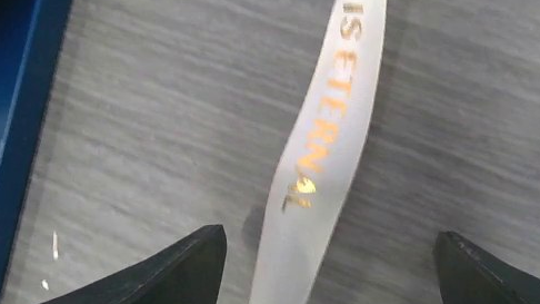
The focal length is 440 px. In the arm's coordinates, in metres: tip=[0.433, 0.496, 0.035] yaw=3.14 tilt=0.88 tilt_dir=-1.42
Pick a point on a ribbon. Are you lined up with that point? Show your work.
Ribbon: pixel (336, 113)
Spot straight below the gripper: (326, 242)
Gap right in the image ≈ 0.004 m
Gap up in the image ≈ 0.042 m
Image right, in the arm's axes = (cos(yaw), sin(yaw)) = (cos(3.14), sin(3.14)) = (-1.000, 0.002)
Image up, in the arm's axes = (-sin(yaw), cos(yaw)) = (-0.002, -1.000)
Move = gap right × image right + gap up × image up = 0.004 × (-1.000, 0.002) + 0.042 × (-0.002, -1.000) = (-0.004, -0.042) m
Goal = tip + move = (0.433, 0.496) + (-0.004, -0.042) = (0.429, 0.454) m
Length of the move = √((-0.004)² + (-0.042)²) = 0.042 m
Lined up (within 0.02 m)? 0.042 ≥ 0.02, so no
